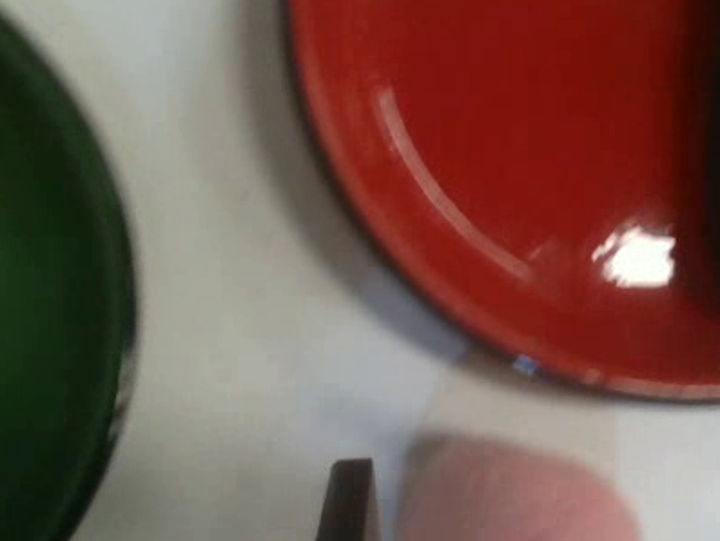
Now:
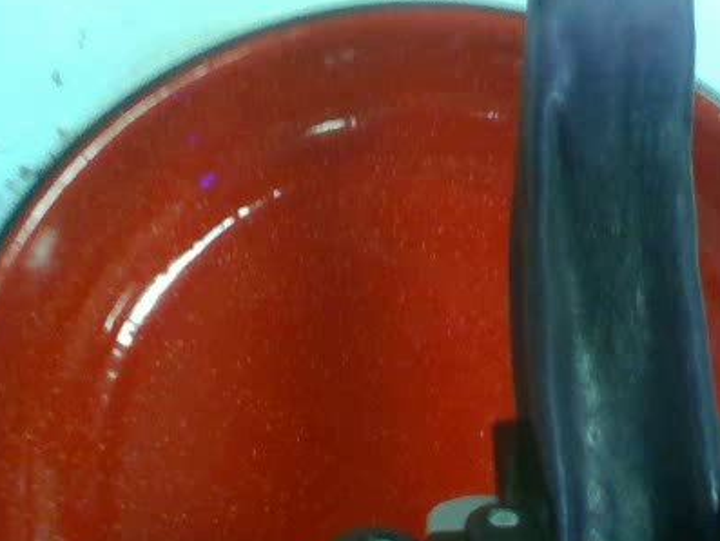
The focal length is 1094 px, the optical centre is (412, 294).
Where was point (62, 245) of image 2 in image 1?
out of view
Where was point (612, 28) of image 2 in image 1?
out of view
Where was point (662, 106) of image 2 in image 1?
out of view
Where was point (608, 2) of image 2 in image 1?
out of view
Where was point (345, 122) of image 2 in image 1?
out of view
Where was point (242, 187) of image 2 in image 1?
out of view
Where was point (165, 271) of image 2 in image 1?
out of view
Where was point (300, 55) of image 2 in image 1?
out of view
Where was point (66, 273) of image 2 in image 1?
out of view
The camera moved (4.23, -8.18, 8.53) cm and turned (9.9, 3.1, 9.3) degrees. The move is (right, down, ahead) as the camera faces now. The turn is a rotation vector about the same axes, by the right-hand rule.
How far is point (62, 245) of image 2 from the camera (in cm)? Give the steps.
Match in image 1: out of view, so can't triangulate
Depth ≈ 27.4 cm
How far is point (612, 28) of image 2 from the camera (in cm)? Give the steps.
Match in image 1: out of view, so can't triangulate
Depth ≈ 16.8 cm
